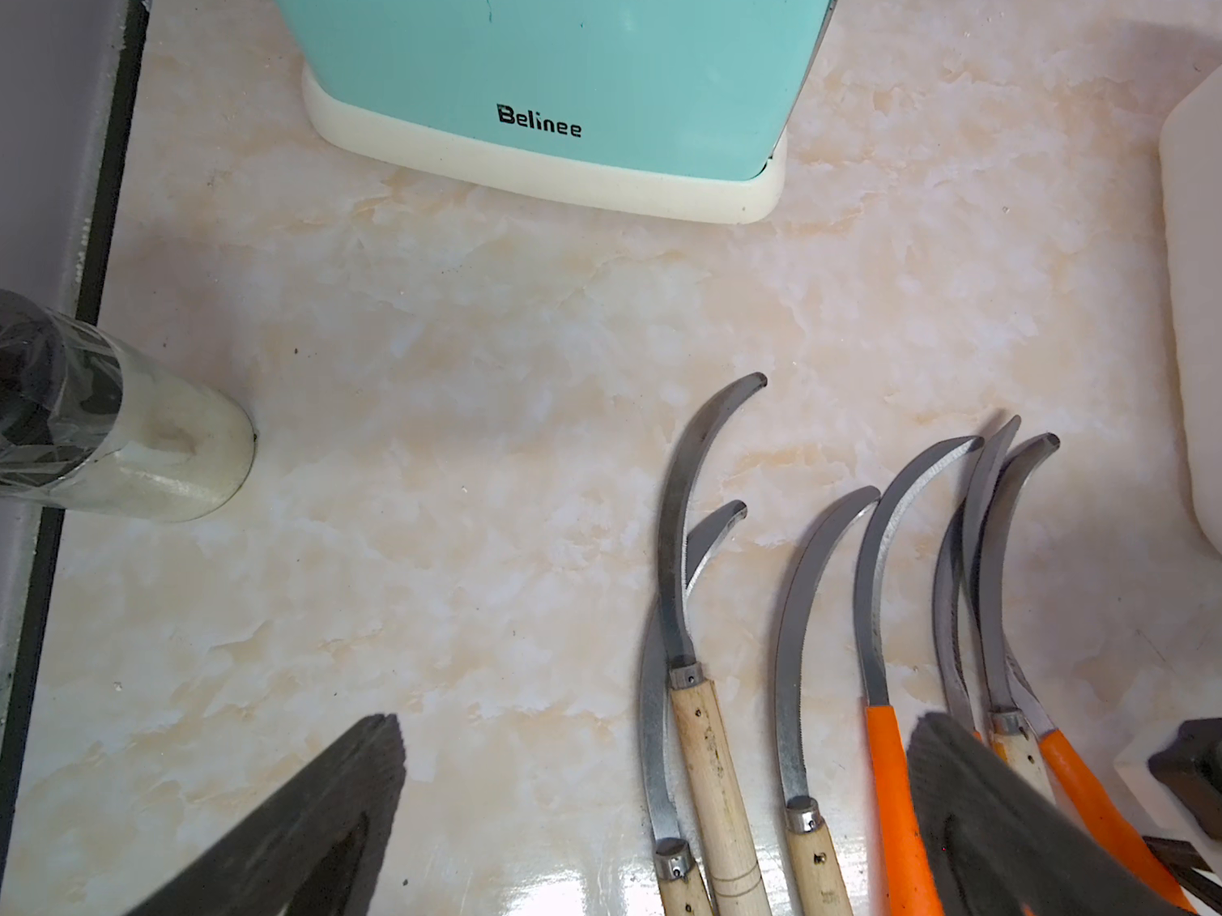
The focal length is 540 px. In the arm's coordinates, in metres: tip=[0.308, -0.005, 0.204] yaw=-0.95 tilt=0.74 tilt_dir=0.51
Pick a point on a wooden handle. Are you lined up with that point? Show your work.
Wooden handle: at (700, 722)
Spot straight below the gripper: (608, 651)
Error right in the picture: about 0.043 m
Error up in the picture: about -0.028 m
Picture right, in the arm's axes = (cos(yaw), sin(yaw)) = (cos(-0.95), sin(-0.95)) = (0.582, -0.813)
Picture up, in the arm's axes = (-sin(yaw), cos(yaw)) = (0.813, 0.582)
Move = error right * picture right + error up * picture up = 0.043 * (0.582, -0.813) + (-0.028) * (0.813, 0.582) = (0.002, -0.051) m
New position = tip + move = (0.308, -0.005) + (0.002, -0.051) = (0.310, -0.056) m
Length of the move = sqrt(0.002^2 + (-0.051)^2) = 0.051 m
Lined up (within 0.02 m)? 0.051 >= 0.02, so no
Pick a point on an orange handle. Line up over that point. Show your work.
Orange handle: at (904, 881)
Spot straight below the gripper: (608, 651)
Error right in the picture: about 0.143 m
Error up in the picture: about -0.097 m
Picture right, in the arm's axes = (cos(yaw), sin(yaw)) = (cos(-0.95), sin(-0.95)) = (0.582, -0.813)
Picture up, in the arm's axes = (-sin(yaw), cos(yaw)) = (0.813, 0.582)
Move = error right * picture right + error up * picture up = 0.143 * (0.582, -0.813) + (-0.097) * (0.813, 0.582) = (0.004, -0.173) m
New position = tip + move = (0.308, -0.005) + (0.004, -0.173) = (0.312, -0.178) m
Length of the move = sqrt(0.004^2 + (-0.173)^2) = 0.173 m
Lined up to begin with (within 0.02 m)? 0.173 >= 0.02, so no
